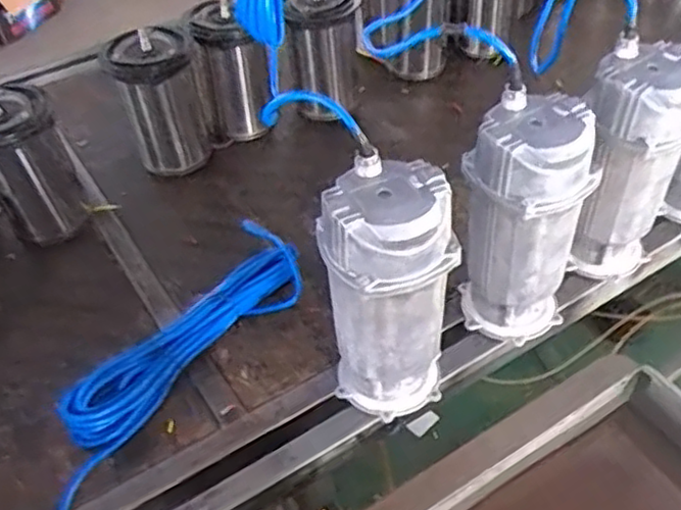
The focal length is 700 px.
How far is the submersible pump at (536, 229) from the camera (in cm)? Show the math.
Opposite edges: (522, 88), (519, 342)
True size ≈ 30.6 cm
Size in pixels = √((522 − 519)² + (342 − 88)²) = 254 px
Distance from the camera = focal length × true size / size in pixels = 700 × 30.6 / 254 = 84.3 cm
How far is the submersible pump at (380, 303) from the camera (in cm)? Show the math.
Opposite edges: (375, 153), (413, 413)
True size ≈ 29.0 cm
Size in pixels = √((413 − 375)² + (413 − 153)²) = 263 px
Distance from the camera = focal length × true size / size in pixels = 700 × 29.0 / 263 = 77.2 cm
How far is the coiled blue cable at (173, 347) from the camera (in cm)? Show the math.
Opposite edges: (76, 446), (288, 245)
True size ≈ 37.8 cm
Size in pixels = √((288 − 76)² + (446 − 245)²) = 292 px
Distance from the camera = focal length × true size / size in pixels = 700 × 37.8 / 292 = 90.6 cm
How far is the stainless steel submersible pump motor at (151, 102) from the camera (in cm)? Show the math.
Opposite edges: (133, 29), (189, 175)
True size ≈ 25.8 cm
Size in pixels = √((189 − 133)² + (175 − 29)²) = 156 px
Distance from the camera = focal length × true size / size in pixels = 700 × 25.8 / 156 = 115.8 cm
